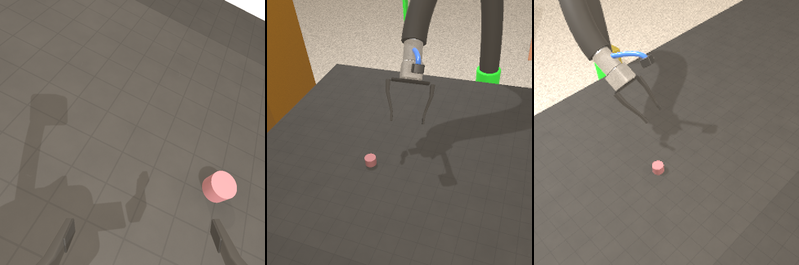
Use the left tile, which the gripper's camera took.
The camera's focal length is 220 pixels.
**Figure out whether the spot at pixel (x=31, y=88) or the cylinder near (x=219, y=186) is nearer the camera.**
Between the cylinder near (x=219, y=186) and the spot at pixel (x=31, y=88), the one more in the foreground is the cylinder near (x=219, y=186).

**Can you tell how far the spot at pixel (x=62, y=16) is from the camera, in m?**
Measured from the camera, the spot at pixel (x=62, y=16) is 0.347 meters away.

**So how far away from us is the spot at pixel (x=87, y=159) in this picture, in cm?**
The distance from the camera to the spot at pixel (x=87, y=159) is 24.7 centimeters.

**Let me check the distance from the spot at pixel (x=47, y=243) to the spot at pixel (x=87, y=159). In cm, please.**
distance from the spot at pixel (x=47, y=243) to the spot at pixel (x=87, y=159) is roughly 8.7 centimeters

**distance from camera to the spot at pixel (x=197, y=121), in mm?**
The estimated depth of the spot at pixel (x=197, y=121) from the camera is 302 millimeters.

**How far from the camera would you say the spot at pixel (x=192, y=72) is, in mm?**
The depth of the spot at pixel (x=192, y=72) is 347 millimeters.

